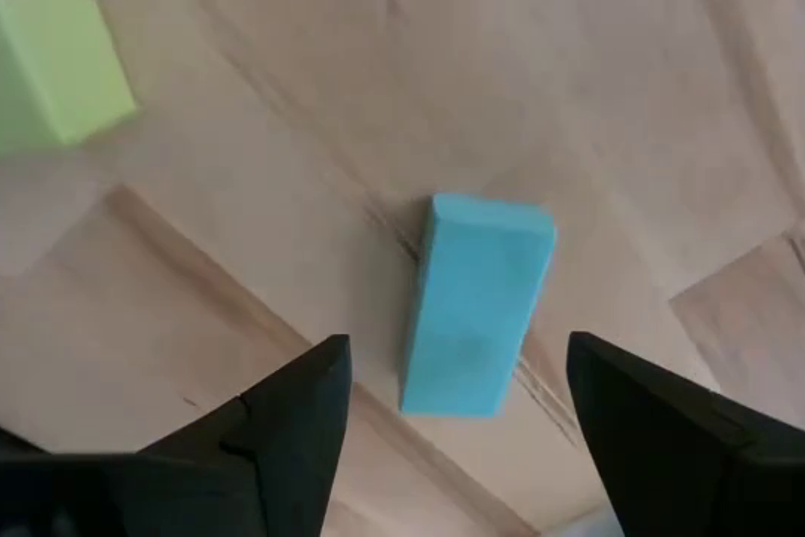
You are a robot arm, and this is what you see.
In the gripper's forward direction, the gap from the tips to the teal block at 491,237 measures 1.1cm.
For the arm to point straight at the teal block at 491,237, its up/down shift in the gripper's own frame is 2.3cm up.
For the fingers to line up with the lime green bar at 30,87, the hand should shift 7.2cm left.
